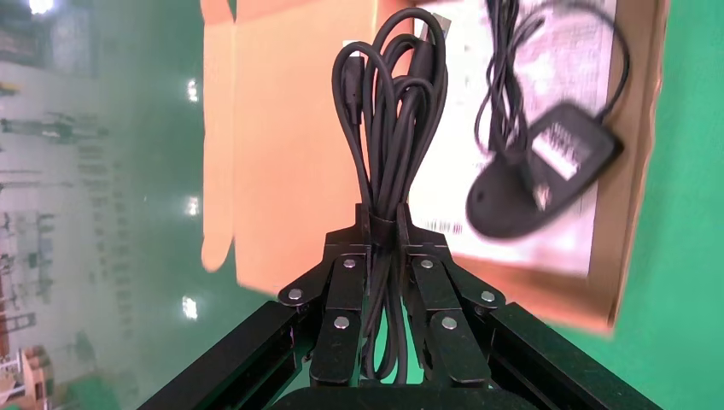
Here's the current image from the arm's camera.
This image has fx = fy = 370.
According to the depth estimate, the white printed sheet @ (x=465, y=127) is 29 centimetres from the camera.
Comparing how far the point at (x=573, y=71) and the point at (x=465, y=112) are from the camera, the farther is the point at (x=465, y=112).
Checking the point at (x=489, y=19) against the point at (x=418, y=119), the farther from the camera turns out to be the point at (x=489, y=19).
